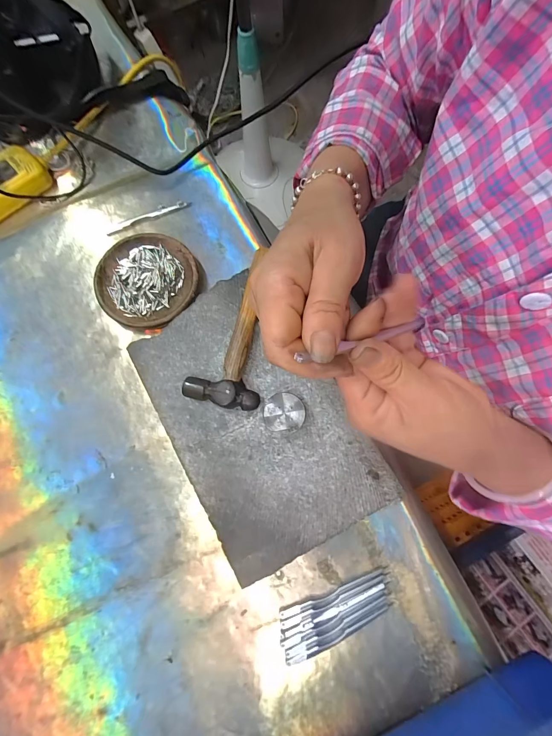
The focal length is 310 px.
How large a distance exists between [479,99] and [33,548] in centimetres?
50.7

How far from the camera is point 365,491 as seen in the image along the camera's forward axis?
26.2cm

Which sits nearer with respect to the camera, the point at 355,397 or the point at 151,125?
the point at 355,397

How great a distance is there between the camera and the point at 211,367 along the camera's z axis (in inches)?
11.29

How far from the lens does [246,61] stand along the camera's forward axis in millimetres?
661

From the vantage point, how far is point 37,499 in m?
0.32

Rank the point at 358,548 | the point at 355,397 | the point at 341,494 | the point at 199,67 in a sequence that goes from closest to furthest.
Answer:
the point at 355,397
the point at 341,494
the point at 358,548
the point at 199,67

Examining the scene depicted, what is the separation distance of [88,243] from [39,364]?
0.15 meters

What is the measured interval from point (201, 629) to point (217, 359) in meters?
0.25

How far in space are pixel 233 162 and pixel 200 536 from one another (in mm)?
976

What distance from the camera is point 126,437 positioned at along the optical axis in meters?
0.33

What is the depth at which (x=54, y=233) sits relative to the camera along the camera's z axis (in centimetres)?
38.0

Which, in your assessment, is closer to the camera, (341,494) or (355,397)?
(355,397)

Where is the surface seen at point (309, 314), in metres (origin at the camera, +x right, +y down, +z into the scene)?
(0.018, -0.028, 0.167)

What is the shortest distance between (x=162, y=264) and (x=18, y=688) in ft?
1.40

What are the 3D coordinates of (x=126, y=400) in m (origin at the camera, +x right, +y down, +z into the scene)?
(-0.162, 0.035, 0.340)

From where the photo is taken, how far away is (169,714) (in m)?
0.27

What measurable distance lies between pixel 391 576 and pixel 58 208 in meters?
0.56

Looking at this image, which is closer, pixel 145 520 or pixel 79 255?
pixel 145 520

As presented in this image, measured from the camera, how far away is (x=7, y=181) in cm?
38.0

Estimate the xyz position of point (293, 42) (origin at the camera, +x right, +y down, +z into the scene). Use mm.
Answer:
(61, -1157, 1113)

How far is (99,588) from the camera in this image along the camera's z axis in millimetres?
296

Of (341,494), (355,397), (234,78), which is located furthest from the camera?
(234,78)
